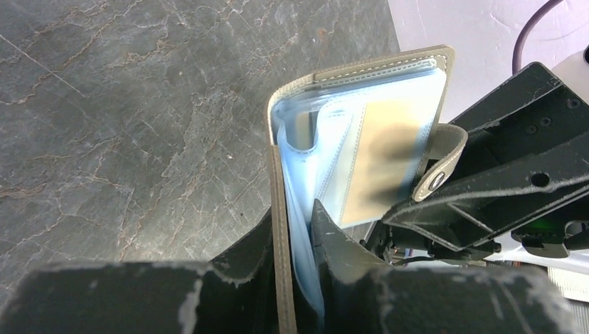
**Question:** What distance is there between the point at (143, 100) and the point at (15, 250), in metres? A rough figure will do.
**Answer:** Around 0.11 m, point to point.

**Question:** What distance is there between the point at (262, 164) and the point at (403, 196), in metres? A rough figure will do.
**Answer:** Around 0.15 m, point to point.

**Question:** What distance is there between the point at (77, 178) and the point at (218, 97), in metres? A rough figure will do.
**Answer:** Around 0.12 m, point to point.

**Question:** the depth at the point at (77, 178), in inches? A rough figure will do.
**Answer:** Roughly 7 in.

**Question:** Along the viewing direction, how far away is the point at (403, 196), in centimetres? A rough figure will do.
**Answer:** The point at (403, 196) sits about 17 cm away.

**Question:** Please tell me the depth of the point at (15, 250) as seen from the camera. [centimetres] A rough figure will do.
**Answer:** Close to 16 cm.

